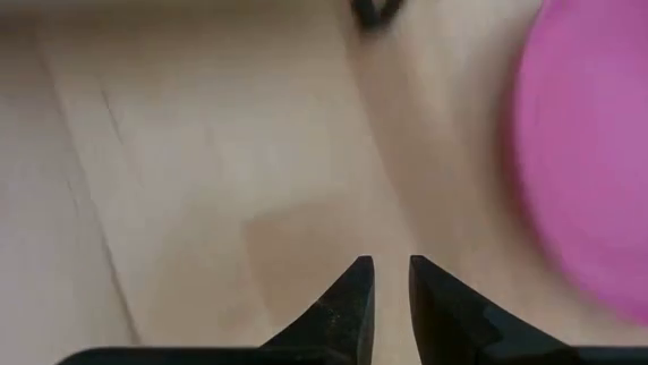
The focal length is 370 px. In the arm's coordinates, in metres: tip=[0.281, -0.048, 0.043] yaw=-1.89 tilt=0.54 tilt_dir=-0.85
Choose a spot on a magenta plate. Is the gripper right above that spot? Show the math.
Magenta plate: at (617, 159)
Where the gripper would land: (349, 260)
Gap right in the image ≈ 0.166 m
Gap up in the image ≈ 0.056 m
Image right, in the arm's axes = (cos(yaw), sin(yaw)) = (cos(-1.89), sin(-1.89)) = (-0.314, -0.949)
Image up, in the arm's axes = (-sin(yaw), cos(yaw)) = (0.949, -0.314)
Move = gap right * image right + gap up * image up = 0.166 * (-0.314, -0.949) + 0.056 * (0.949, -0.314) = (0.001, -0.175) m
Target = tip + move = (0.281, -0.048) + (0.001, -0.175) = (0.282, -0.223) m
Distance to move = sqrt(0.001^2 + (-0.175)^2) = 0.175 m
Lined up (within 0.02 m)? 0.175 >= 0.02, so no
